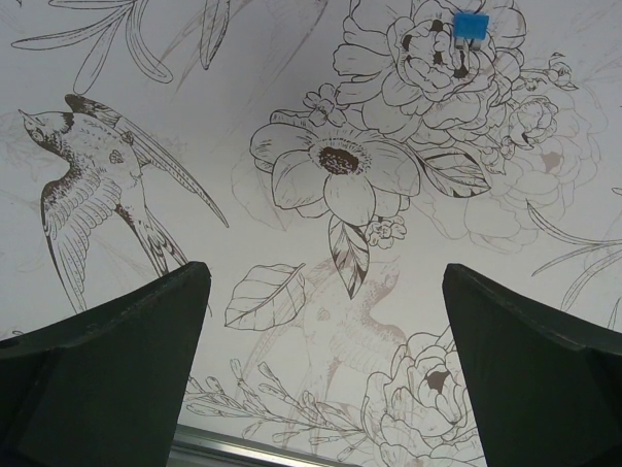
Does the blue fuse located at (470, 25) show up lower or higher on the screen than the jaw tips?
Higher
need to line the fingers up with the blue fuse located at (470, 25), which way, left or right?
right
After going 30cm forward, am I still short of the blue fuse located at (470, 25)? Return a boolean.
False
